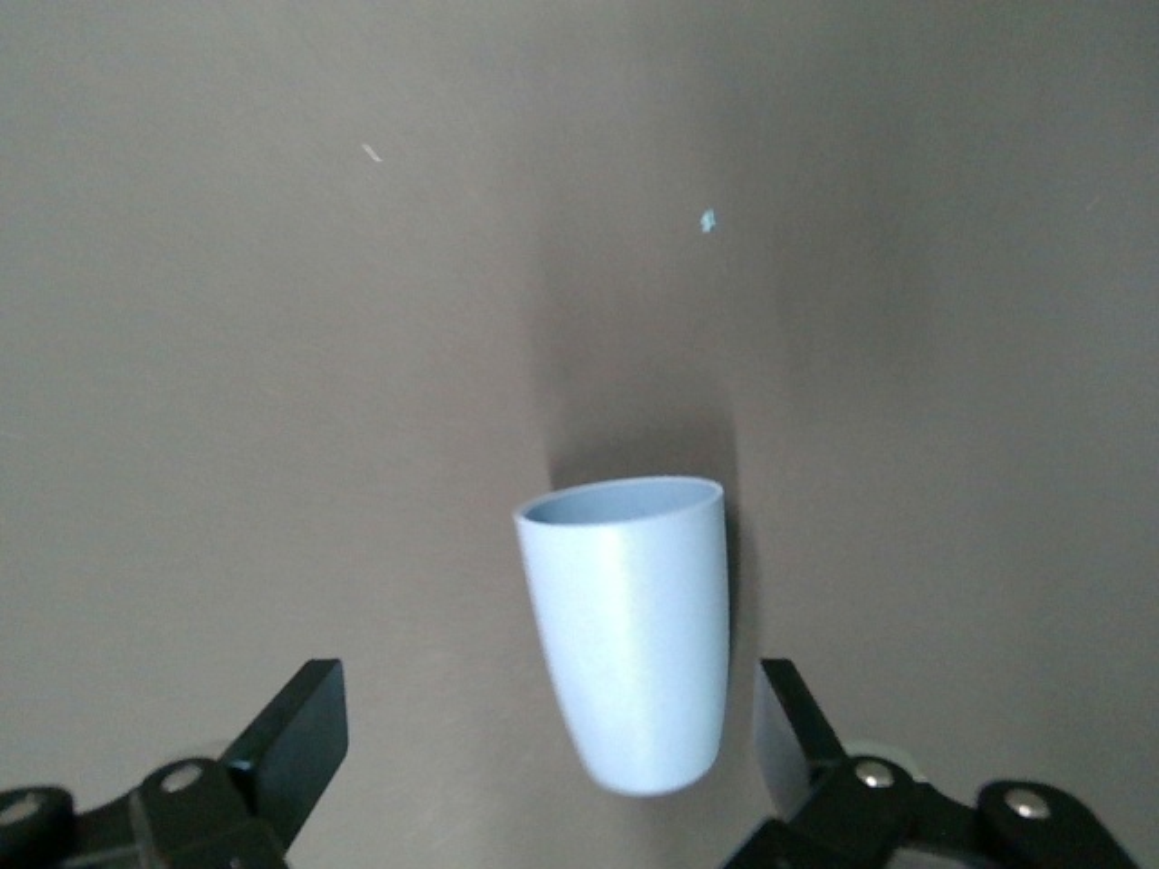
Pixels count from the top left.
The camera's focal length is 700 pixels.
How wide does the hand have to open to take the cup? Answer: I'd say 74 mm.
What does the cup measure lengthwise? Answer: Approximately 127 mm.
